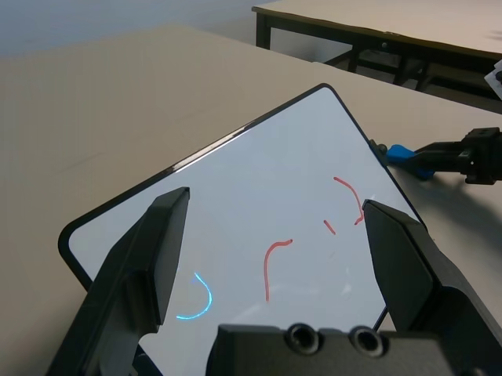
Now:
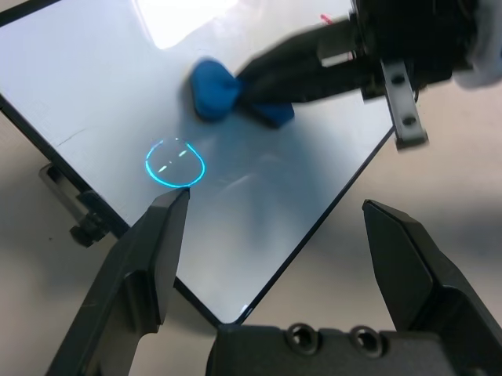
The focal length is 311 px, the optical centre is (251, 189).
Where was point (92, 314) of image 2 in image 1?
on the gripper
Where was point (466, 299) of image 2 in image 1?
on the gripper
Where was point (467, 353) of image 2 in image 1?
on the gripper
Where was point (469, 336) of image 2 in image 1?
on the gripper
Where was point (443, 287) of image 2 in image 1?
on the gripper
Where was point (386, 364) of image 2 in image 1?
on the gripper
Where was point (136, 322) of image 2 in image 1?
on the gripper
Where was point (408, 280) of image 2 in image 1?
on the gripper
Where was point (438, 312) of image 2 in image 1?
on the gripper
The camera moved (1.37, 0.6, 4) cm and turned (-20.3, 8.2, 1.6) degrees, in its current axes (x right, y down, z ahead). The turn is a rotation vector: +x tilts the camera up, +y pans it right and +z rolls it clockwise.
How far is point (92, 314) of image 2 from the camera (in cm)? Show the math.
In image 1: it moves with the camera, so can't triangulate
Depth by eye ≈ 6.4 cm
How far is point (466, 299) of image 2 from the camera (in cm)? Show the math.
In image 1: it moves with the camera, so can't triangulate
Depth by eye ≈ 7.4 cm
